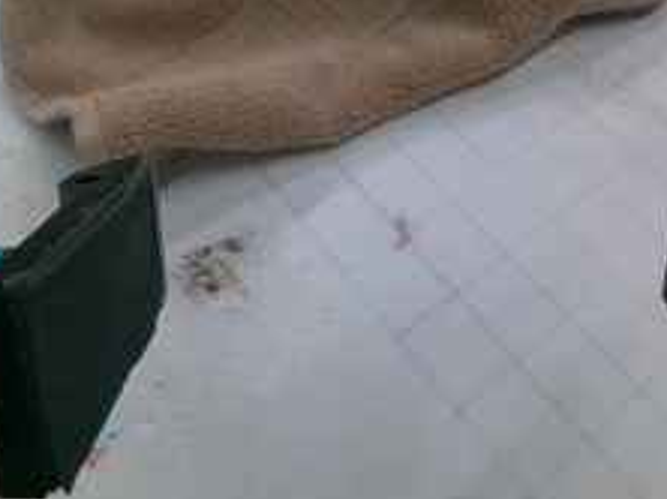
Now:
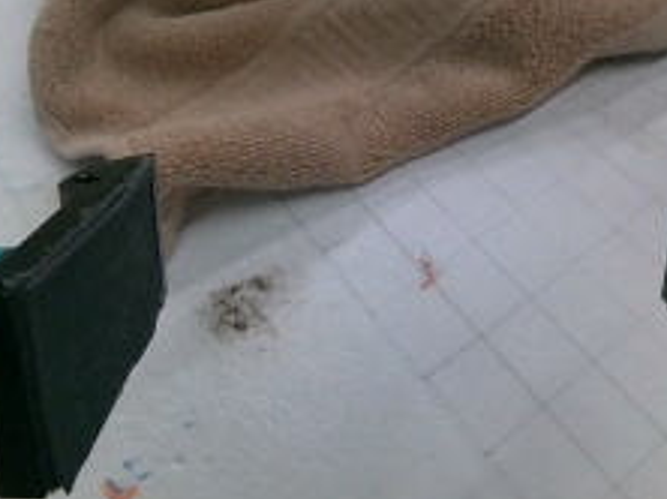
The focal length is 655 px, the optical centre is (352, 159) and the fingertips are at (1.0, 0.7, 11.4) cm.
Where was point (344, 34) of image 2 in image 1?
out of view
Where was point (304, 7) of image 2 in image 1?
out of view
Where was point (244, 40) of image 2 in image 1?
[217, 2]
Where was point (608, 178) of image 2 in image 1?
[587, 136]
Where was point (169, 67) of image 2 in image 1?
[142, 30]
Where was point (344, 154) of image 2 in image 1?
[316, 115]
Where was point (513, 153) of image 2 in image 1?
[491, 113]
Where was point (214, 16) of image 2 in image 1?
out of view
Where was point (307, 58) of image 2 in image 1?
[282, 20]
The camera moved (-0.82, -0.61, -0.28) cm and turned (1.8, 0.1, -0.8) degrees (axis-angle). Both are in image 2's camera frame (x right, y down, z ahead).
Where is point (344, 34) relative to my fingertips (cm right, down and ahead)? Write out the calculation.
Match in image 1: out of view, so can't triangulate
Depth by eye ~ 22.8 cm
Right of the camera = (x - centre x) * depth / focal length = (344 - 352) * 22.8 / 655 = -0.3 cm
Down from the camera = (y - centre y) * depth / focal length = (34 - 159) * 22.8 / 655 = -4.4 cm
From the fingertips = (right, down, depth) - fingertips = (-0.3, -4.4, 22.8) - (1.0, 0.7, 11.4) = (-1.3, -5.1, 11.4) cm
Would closing now pinch that exact spot? no
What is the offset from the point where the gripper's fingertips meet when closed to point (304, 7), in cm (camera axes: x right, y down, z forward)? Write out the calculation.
Match in image 1: out of view, so can't triangulate
Depth by eye ~ 23.1 cm
Right of the camera = (x - centre x) * depth / focal length = (304 - 352) * 23.1 / 655 = -1.7 cm
Down from the camera = (y - centre y) * depth / focal length = (7 - 159) * 23.1 / 655 = -5.4 cm
From the fingertips = (right, down, depth) - fingertips = (-1.7, -5.4, 23.1) - (1.0, 0.7, 11.4) = (-2.7, -6.1, 11.7) cm
Would closing now pinch that exact spot? no
